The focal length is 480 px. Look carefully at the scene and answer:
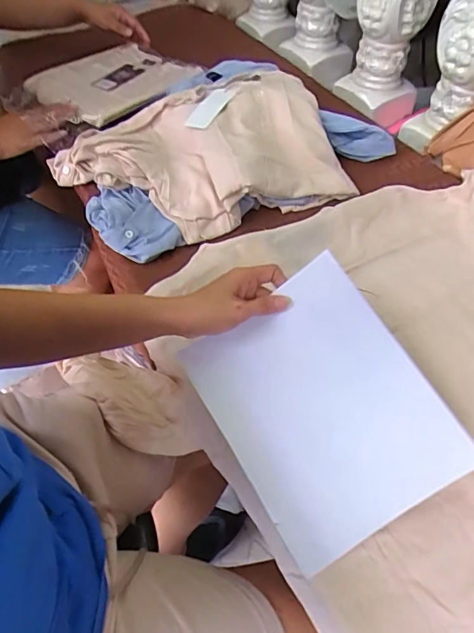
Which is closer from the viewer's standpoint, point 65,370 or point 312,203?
point 65,370

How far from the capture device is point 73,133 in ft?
2.642

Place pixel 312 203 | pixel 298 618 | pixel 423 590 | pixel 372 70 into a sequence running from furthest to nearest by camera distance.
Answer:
1. pixel 372 70
2. pixel 312 203
3. pixel 298 618
4. pixel 423 590

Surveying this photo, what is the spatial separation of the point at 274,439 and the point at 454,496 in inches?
7.39

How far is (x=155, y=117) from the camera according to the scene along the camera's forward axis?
83.9 centimetres

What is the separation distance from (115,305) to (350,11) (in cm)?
87.4

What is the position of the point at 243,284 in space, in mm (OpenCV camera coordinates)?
(7, -33, 496)

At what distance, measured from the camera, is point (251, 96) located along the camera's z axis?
2.596 ft

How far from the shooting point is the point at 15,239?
3.014 feet

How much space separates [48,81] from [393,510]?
2.968 feet

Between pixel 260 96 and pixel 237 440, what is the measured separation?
0.586 metres

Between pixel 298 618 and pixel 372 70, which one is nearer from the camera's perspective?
pixel 298 618

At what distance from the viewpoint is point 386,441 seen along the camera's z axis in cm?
46.5

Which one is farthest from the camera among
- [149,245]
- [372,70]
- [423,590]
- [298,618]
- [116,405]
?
[372,70]

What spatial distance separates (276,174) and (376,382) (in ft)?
1.259

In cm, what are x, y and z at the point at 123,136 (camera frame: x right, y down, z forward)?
(-18.9, -29.9, 79.2)

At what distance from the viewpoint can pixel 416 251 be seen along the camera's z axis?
681 mm

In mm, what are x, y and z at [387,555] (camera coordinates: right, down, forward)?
(141, 224, 447)

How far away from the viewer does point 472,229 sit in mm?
687

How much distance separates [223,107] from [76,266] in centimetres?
43.6

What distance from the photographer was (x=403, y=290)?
0.633 metres

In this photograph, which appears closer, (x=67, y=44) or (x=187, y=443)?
(x=187, y=443)

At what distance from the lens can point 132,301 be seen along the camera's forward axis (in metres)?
0.472
